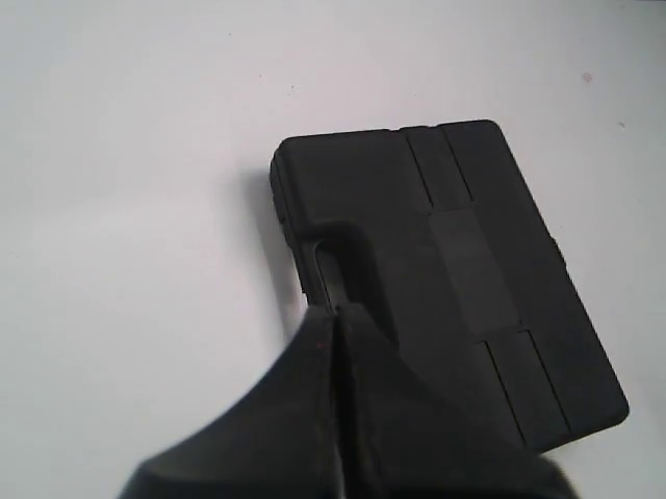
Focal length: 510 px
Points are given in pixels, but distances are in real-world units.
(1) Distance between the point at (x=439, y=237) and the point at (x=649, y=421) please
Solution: About 10.0 inches
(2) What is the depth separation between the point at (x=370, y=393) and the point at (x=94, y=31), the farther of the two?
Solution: About 14.8 inches
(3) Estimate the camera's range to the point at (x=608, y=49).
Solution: About 25.1 inches
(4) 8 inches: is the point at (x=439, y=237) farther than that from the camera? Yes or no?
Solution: Yes
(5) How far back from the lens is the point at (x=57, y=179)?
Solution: About 15.4 inches
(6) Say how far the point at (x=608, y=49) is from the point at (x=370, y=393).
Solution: About 27.4 inches
